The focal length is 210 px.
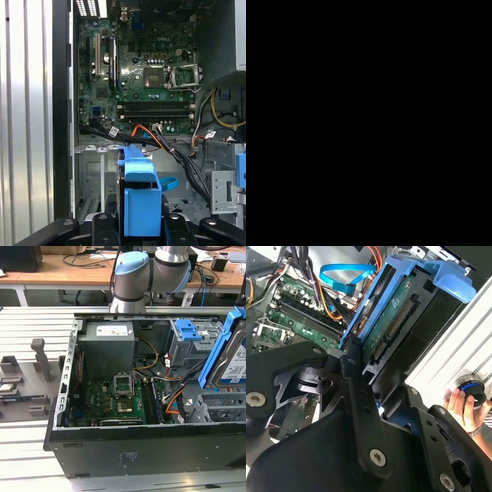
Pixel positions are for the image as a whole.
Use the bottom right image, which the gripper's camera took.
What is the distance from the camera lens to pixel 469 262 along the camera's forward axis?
8.82 inches

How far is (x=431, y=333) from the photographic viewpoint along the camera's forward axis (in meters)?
0.117

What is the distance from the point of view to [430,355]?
1.581 feet

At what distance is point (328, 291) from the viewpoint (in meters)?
0.346

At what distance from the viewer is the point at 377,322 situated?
146 millimetres

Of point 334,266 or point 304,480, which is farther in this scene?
point 334,266

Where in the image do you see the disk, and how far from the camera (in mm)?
(392, 322), 120 mm

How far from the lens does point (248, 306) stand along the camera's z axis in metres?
0.382

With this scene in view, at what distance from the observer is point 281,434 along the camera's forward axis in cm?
37.9

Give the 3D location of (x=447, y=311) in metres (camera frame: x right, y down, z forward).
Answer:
(0.042, -0.031, 0.111)

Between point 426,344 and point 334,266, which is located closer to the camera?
point 426,344

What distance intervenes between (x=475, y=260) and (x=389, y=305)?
15.1 centimetres

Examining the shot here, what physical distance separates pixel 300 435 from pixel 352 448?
0.058ft

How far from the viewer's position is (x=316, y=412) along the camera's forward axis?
49.2 centimetres

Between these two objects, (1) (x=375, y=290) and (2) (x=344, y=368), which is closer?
(2) (x=344, y=368)

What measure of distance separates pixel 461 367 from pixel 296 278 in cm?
41.1

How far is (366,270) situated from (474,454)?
26.7 cm

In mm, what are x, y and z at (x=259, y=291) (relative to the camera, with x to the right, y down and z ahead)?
(-211, -150, 383)
